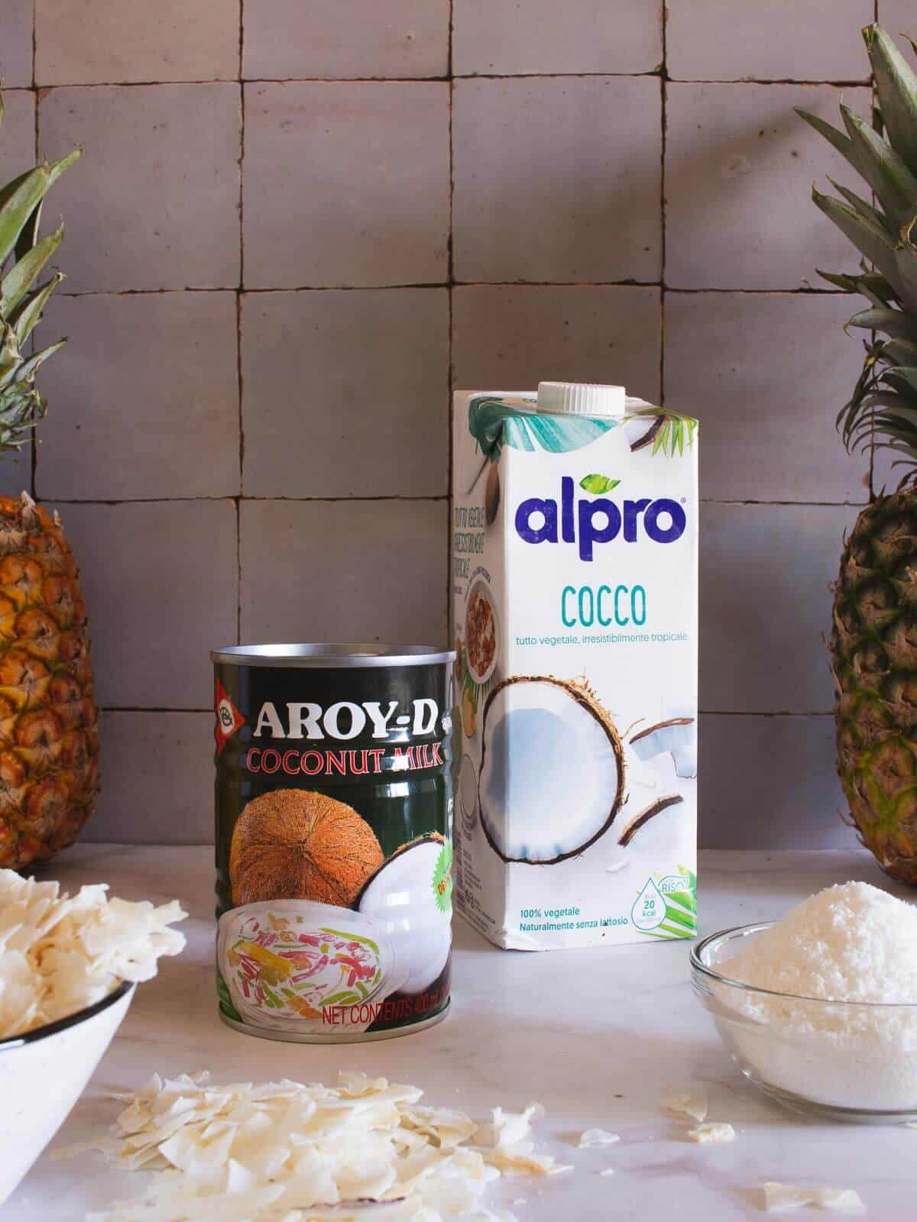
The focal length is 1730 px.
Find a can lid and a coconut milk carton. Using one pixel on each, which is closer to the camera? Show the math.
Can lid: at (330, 657), depth ≈ 53.3 cm
Coconut milk carton: at (575, 666), depth ≈ 62.2 cm
Depths: 53.3 < 62.2
Closer: can lid
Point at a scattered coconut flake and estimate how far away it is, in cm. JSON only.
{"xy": [811, 1197], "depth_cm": 44.9}
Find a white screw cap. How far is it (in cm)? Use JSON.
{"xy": [581, 399], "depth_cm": 62.0}
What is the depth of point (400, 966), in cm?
54.0
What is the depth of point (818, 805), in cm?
77.3
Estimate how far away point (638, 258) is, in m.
0.76
